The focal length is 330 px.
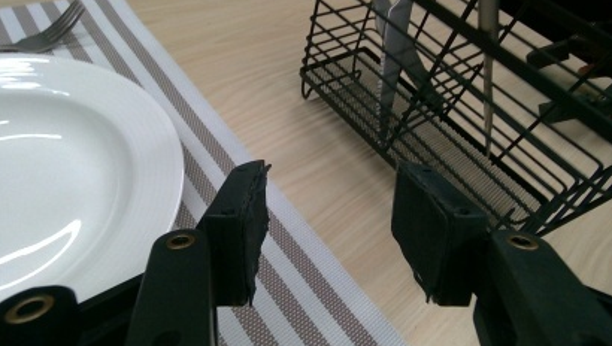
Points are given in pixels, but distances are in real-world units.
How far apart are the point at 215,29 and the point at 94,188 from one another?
0.676ft

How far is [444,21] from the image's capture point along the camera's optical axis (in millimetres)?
157

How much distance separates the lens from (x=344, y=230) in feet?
0.74

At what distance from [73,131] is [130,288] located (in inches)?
7.99

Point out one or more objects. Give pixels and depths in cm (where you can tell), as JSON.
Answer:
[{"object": "basket", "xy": [464, 111]}, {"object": "plate", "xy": [69, 155], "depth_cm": 21.5}]

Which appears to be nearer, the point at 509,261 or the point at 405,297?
the point at 509,261

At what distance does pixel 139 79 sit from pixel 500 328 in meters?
0.30

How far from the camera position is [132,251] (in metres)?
0.16

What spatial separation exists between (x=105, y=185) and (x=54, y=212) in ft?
0.10

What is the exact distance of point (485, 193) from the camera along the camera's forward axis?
0.860ft

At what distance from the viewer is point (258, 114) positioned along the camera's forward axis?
0.27 meters

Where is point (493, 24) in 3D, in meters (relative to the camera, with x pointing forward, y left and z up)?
(0.143, -0.083, 0.066)

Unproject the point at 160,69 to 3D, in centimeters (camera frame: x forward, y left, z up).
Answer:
(28.4, 12.8, 9.2)

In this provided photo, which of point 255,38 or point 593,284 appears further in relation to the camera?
point 255,38

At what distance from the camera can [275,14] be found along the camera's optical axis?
14.34 inches

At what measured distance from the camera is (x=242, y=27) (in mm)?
339

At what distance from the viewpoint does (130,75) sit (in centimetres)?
27.4
